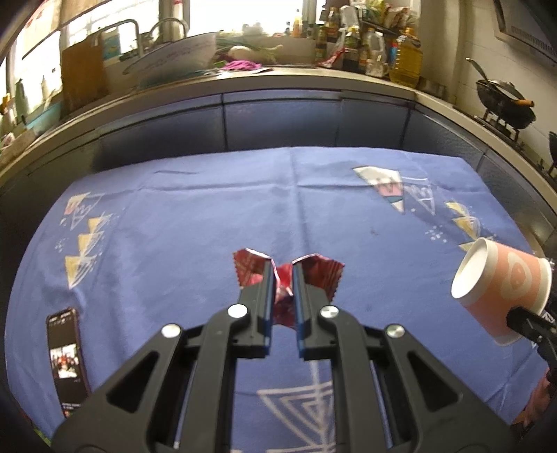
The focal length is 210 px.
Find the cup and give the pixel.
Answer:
[501, 289]

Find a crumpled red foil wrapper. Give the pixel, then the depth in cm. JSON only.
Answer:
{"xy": [321, 274], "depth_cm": 12.2}

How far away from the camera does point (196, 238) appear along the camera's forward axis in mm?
247

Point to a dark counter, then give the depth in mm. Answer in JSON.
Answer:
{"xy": [278, 115], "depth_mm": 591}

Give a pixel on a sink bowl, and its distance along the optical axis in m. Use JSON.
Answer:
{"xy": [173, 59], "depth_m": 0.423}

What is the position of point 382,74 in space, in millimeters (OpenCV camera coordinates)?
(472, -696, 761)

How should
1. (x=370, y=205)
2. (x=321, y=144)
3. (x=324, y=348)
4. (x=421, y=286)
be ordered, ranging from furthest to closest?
1. (x=321, y=144)
2. (x=370, y=205)
3. (x=421, y=286)
4. (x=324, y=348)

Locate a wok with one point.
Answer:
[504, 104]

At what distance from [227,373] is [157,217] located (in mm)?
276

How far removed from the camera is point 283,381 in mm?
146

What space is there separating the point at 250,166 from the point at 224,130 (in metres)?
0.285

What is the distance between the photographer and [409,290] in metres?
0.204

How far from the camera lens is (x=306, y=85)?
550 millimetres

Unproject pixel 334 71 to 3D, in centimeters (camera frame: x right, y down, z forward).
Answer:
(21.8, -62.6, 72.5)

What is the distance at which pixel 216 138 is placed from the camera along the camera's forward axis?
569 mm

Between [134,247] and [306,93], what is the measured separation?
603 mm

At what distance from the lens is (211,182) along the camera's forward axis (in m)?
0.328

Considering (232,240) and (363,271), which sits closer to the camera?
(363,271)

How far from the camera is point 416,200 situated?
0.298 metres

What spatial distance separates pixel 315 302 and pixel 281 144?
25.06 inches

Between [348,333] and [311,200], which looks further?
[311,200]

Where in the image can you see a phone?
(68, 359)

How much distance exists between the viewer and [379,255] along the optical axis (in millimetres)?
238
